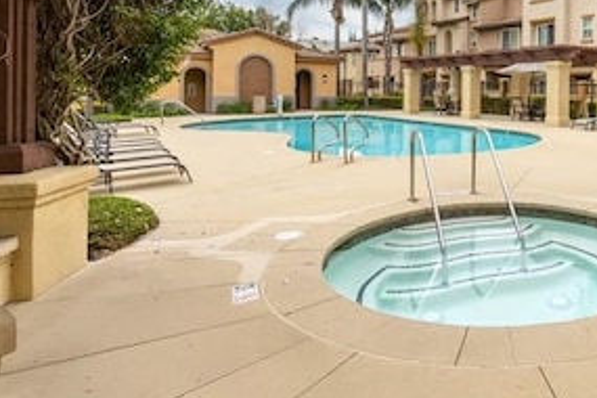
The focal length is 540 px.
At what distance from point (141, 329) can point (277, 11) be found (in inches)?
2091

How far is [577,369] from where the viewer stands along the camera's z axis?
9.87 ft

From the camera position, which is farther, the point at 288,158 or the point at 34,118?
the point at 288,158

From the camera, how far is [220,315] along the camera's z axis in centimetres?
427

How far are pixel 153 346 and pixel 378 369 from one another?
144 centimetres

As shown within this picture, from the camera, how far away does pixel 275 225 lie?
6493 mm

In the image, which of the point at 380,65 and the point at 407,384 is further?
the point at 380,65

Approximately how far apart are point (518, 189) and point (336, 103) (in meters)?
27.6

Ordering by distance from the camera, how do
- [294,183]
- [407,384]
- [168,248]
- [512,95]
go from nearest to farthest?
[407,384], [168,248], [294,183], [512,95]

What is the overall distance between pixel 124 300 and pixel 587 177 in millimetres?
7249

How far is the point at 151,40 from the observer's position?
6.51 meters

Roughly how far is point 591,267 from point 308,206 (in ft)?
11.7

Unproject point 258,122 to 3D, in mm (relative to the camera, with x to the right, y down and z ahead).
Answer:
(-1593, -3726, 26593)

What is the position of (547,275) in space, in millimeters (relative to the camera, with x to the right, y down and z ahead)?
(2628, 818, 5468)

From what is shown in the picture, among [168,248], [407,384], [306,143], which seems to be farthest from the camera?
[306,143]

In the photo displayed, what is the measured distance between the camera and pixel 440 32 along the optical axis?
36.7 m

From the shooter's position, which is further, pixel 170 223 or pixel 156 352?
pixel 170 223

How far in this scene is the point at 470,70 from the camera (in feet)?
76.5

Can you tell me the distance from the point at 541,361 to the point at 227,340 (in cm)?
197

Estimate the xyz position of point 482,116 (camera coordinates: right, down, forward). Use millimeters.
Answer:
(8958, -3965, 24933)

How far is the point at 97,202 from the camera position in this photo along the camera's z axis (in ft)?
24.1

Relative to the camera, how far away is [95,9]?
5.83m

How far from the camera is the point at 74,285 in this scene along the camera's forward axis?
16.7 ft
